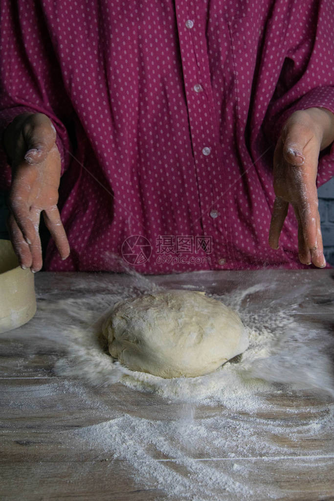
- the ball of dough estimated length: 18 cm.
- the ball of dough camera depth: 83 cm.
